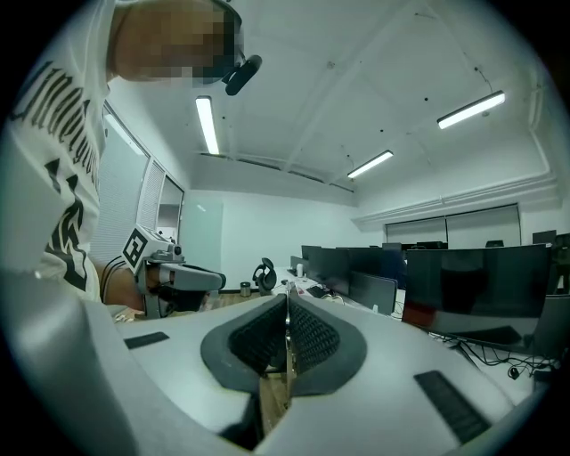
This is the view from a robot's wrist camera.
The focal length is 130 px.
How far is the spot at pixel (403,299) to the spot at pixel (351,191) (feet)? 14.3 feet
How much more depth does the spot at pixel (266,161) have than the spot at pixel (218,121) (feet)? 4.6 feet
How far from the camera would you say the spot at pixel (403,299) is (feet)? 2.9 feet
